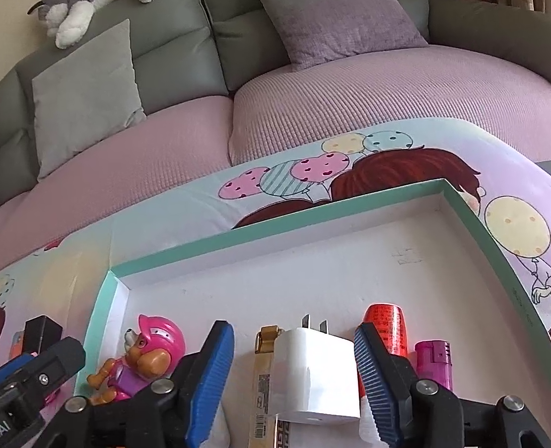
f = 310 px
Input: Which is at a greater distance from the camera, the point at (340, 255) or the point at (107, 248)? Answer in a sentence.
Output: The point at (107, 248) is further.
Input: The point at (103, 76) — depth? Tell me briefly.
Output: Close to 70.0 cm.
Input: distance between the point at (196, 229) and the point at (107, 248)? Tell me briefly.
Output: Straight line: 12.4 cm.
Input: need distance the point at (340, 255) to the point at (407, 154)
Tell me briefly.
Output: 14.7 cm or so.
Input: What's the distance from my viewpoint to the point at (337, 9)? Tell me briefly.
Output: Roughly 64.8 cm from the viewpoint.
